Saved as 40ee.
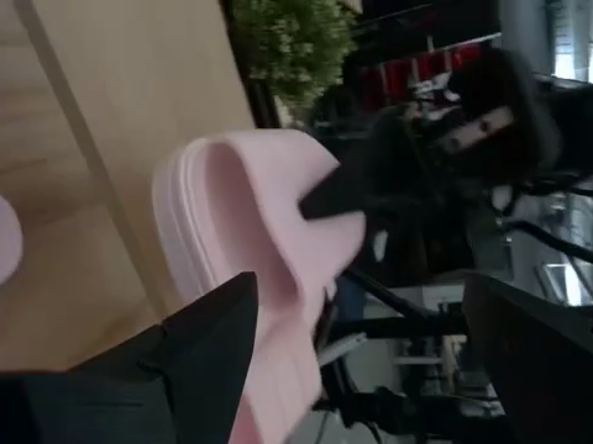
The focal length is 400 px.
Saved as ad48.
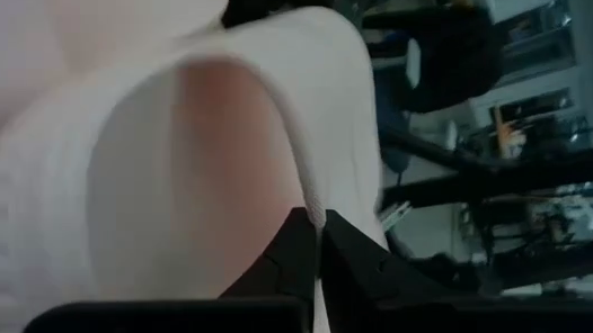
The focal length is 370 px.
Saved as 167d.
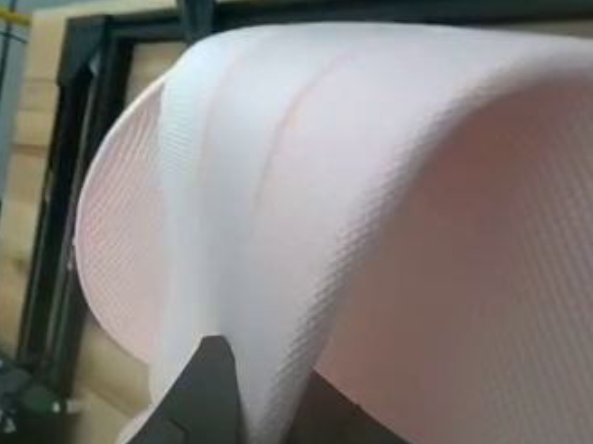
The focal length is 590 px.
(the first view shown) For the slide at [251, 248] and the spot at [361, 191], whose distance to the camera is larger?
spot at [361, 191]

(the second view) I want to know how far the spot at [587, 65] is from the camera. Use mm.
4249

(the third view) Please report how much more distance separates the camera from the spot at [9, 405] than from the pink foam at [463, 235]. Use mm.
328

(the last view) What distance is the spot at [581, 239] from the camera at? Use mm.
125

